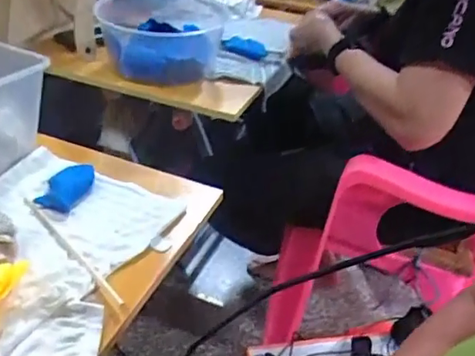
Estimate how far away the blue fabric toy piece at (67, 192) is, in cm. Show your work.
Opposite edges: (45, 208), (91, 165)
Physical size ≈ 8.1 cm
Size in pixels = √((91 − 45)² + (208 − 165)²) = 63 px
Focal length ≈ 530 px
Distance from the camera = focal length × physical size / size in pixels = 530 × 8.1 / 63 = 68.1 cm
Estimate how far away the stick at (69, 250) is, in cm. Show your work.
Opposite edges: (24, 197), (121, 305)
Physical size ≈ 16.2 cm
Size in pixels = √((121 − 24)² + (305 − 197)²) = 145 px
Distance from the camera = focal length × physical size / size in pixels = 530 × 16.2 / 145 = 59.2 cm
